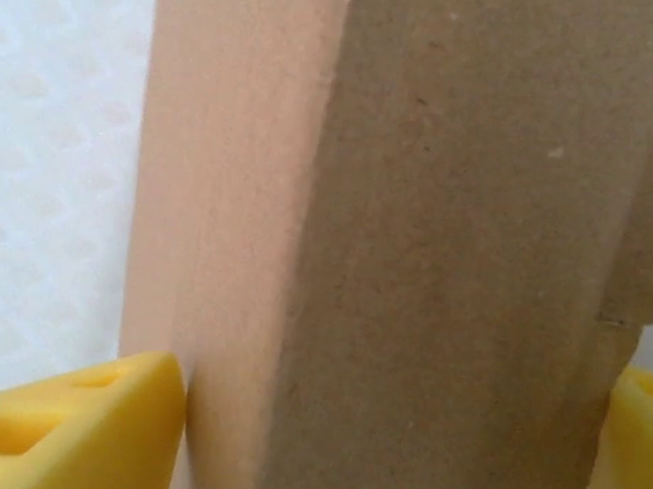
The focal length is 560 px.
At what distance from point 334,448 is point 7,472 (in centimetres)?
3.5

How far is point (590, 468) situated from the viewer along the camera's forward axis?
79mm

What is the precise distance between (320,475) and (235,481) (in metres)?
0.011

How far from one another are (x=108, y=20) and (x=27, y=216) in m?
0.185

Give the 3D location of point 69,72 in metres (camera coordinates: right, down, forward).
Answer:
(-0.219, -0.148, 0.484)

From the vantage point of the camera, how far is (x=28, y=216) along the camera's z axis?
0.502 meters

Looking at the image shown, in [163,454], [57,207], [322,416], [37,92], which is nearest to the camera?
[322,416]

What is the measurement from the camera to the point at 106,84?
1.641ft

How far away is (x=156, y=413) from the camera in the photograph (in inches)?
3.51

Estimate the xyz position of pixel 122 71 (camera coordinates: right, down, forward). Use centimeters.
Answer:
(-18.3, -15.6, 50.4)

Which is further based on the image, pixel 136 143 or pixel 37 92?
pixel 136 143

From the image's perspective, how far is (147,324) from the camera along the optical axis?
0.154 metres

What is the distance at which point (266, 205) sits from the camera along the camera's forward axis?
0.065 metres

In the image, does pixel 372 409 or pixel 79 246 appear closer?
pixel 372 409

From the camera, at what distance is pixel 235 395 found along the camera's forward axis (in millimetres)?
74

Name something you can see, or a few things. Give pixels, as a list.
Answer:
- box [460, 158]

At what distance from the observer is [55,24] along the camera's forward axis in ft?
1.536

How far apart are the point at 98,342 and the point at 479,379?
55.6cm
